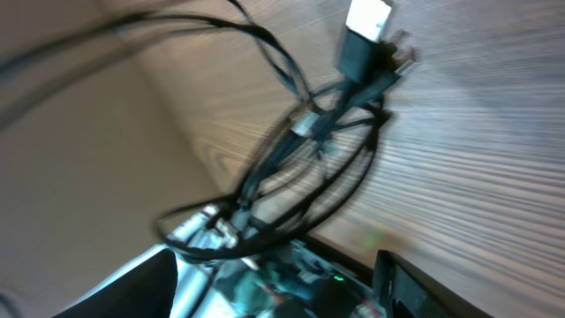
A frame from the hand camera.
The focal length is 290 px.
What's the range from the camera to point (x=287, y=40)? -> 0.25 m
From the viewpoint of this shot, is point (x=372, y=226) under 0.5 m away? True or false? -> true
